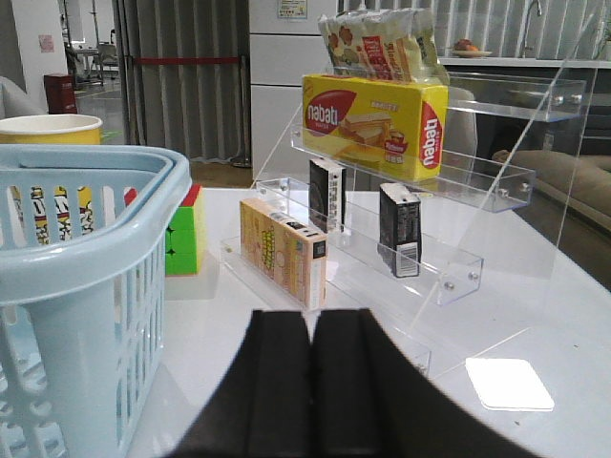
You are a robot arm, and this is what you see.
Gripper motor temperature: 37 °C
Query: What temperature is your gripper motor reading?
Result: 37 °C
Query: I want to know how far the black pack at [399, 229] is from the camera. In centimetres, please.
Result: 40.7
Query: Which of these two is further from the camera: the spot at pixel [18, 256], the spot at pixel [600, 397]?
Result: spot at pixel [600, 397]
Query: How far away from the viewer does the spot at pixel [83, 440] sit, in centimetres?
Result: 26.7
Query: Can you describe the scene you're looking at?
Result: I'm looking at a white table with a clear tiered display stand holding several packaged items. There's a basket on the left, and my dark gripper shows at the bottom of the view. Behind the table is a room with furniture and cabinets.
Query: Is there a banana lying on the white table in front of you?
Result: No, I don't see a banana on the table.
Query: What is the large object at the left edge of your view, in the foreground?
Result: A light blue plastic basket
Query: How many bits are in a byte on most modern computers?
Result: Eight bits
